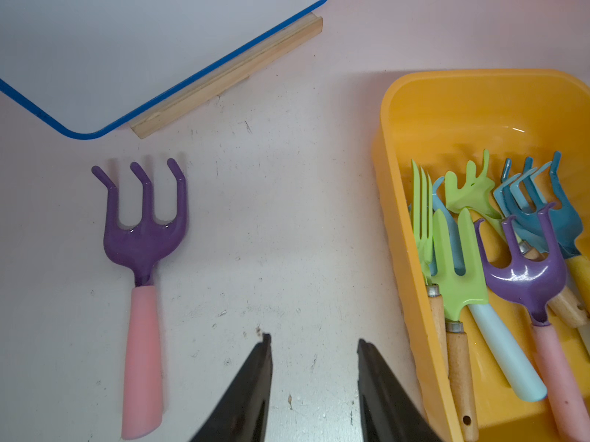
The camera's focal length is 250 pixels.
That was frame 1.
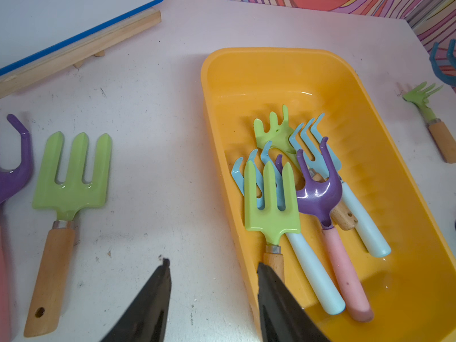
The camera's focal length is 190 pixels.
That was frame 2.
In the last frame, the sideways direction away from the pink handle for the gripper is left.
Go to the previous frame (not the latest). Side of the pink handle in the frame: left.
